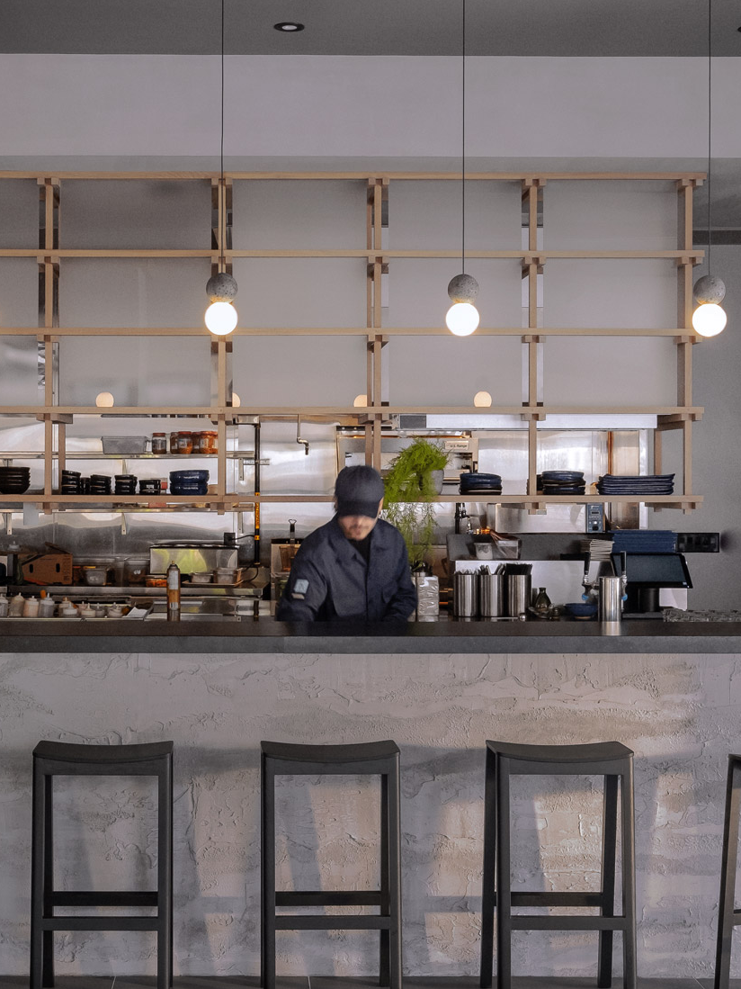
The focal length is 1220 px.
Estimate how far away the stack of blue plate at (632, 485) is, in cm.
648.0
